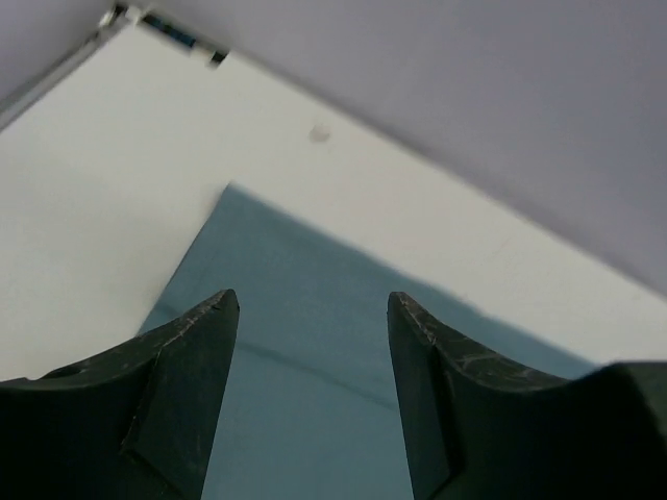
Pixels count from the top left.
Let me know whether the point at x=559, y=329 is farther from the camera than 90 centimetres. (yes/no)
no
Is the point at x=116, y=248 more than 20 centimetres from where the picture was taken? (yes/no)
yes
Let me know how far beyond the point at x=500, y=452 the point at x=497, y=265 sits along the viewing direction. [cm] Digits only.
43.8
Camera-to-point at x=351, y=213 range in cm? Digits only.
46.1
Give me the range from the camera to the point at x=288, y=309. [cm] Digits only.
39.2
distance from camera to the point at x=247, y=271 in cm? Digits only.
39.5
